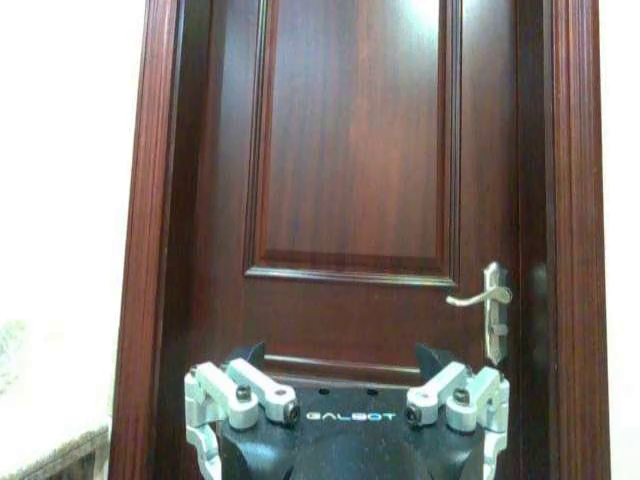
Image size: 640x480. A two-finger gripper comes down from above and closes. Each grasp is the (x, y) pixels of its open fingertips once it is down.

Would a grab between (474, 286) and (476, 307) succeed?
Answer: Yes

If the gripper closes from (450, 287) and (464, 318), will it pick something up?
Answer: No

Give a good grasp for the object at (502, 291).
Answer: [[473, 287], [475, 308]]

